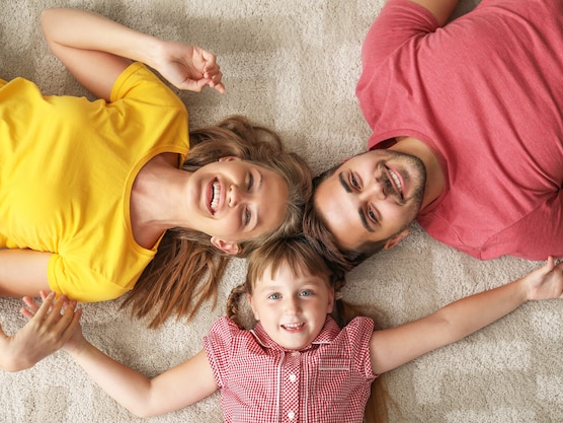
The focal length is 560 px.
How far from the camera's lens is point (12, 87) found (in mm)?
1354

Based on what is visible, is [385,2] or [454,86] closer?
[454,86]

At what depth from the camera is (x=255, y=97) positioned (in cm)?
157

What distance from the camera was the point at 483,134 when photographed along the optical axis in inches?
51.3

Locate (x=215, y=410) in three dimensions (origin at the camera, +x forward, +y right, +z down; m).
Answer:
(1.43, -0.17, 0.51)

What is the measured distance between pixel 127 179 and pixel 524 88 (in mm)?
955

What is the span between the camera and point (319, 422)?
1274 millimetres

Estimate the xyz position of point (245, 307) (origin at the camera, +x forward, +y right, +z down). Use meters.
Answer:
(1.48, -0.09, 0.25)

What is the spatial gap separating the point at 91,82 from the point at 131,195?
35 centimetres

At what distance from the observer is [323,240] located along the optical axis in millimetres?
1301

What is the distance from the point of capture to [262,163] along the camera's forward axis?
1365 millimetres

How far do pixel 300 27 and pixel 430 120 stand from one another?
0.50m

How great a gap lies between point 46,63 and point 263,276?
0.88 meters

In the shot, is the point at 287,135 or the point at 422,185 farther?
the point at 287,135

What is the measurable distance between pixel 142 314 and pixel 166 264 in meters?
0.15

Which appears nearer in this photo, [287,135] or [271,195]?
[271,195]

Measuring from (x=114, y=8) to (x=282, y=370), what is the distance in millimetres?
1102

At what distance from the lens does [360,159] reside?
128 centimetres

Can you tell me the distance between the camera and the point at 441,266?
149cm

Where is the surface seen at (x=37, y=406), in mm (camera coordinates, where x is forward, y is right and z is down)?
(1448, -626, 500)

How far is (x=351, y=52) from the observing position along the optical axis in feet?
5.17
